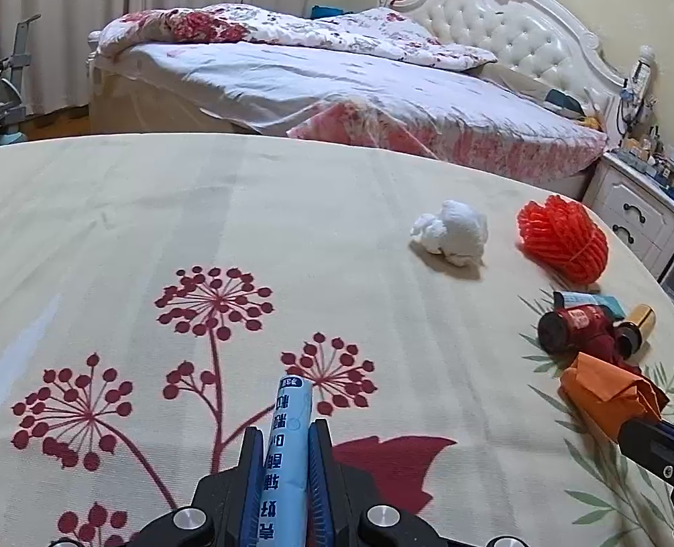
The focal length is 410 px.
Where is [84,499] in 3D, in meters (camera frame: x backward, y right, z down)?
(-0.103, -0.084, 0.074)

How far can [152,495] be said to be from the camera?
4.43 inches

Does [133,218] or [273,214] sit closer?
[133,218]

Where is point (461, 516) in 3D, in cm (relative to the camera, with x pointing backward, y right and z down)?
(-13.0, 5.0, 8.8)

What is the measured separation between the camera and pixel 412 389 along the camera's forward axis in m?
0.176

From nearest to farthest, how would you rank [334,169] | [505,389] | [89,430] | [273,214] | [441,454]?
[89,430] → [441,454] → [505,389] → [273,214] → [334,169]

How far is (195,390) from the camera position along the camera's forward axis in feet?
0.496

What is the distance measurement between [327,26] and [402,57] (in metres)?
0.690

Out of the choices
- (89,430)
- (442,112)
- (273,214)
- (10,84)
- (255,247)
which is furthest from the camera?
(10,84)

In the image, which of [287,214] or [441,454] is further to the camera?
[287,214]

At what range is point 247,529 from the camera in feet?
0.235

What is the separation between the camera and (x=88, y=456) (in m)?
0.117

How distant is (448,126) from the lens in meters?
0.773

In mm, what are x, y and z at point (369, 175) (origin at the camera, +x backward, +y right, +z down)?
(-357, 29, -86)

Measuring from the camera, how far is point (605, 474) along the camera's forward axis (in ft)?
0.510

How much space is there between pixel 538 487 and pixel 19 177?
0.418 meters

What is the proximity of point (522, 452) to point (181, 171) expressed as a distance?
298 millimetres

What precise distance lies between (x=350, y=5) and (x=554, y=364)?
3.464m

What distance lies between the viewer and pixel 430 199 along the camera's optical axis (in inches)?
13.58

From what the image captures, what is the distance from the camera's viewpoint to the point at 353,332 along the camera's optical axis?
19.7 centimetres

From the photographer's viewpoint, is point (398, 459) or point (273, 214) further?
point (273, 214)

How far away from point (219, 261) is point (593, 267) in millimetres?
269

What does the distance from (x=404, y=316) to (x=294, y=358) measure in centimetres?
6.9
